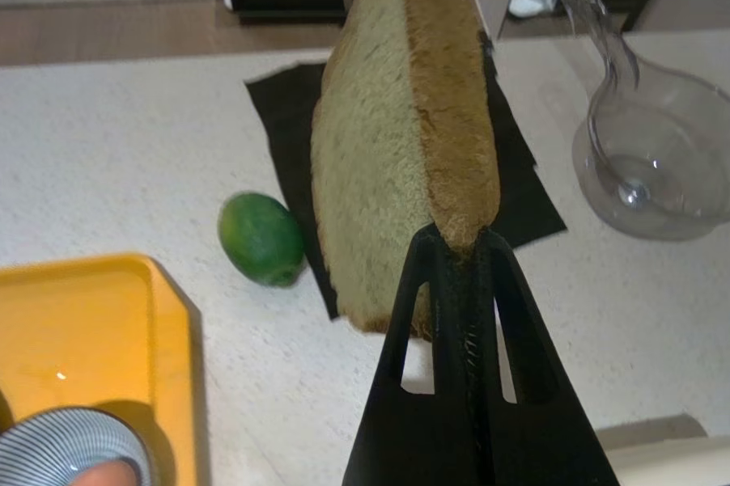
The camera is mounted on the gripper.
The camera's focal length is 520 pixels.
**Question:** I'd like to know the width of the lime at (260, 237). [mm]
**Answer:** 87 mm

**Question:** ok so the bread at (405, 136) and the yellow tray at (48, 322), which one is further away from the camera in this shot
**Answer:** The yellow tray

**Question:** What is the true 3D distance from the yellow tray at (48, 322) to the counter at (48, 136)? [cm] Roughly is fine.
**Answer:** 20 cm

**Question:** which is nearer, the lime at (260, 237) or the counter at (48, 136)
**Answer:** The lime

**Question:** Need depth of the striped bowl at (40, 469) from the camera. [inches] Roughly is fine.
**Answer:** 14 in

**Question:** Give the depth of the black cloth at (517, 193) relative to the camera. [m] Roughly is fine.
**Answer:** 0.54 m

